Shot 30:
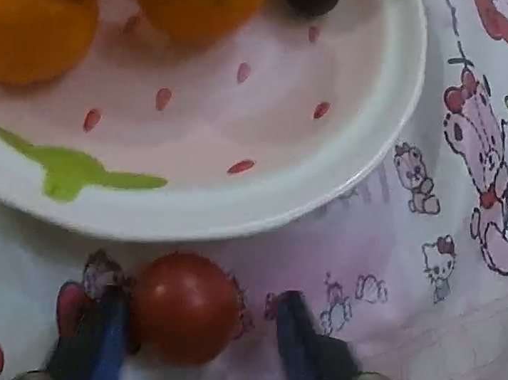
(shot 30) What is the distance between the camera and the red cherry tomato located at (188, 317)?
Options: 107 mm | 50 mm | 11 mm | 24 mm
107 mm
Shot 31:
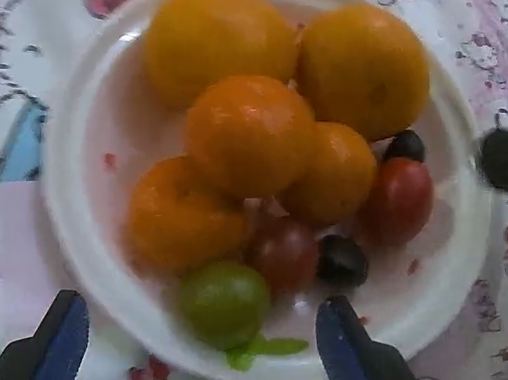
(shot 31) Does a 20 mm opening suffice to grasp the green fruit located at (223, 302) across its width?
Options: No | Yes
No
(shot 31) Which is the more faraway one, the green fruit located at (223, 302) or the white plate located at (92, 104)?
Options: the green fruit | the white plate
the white plate
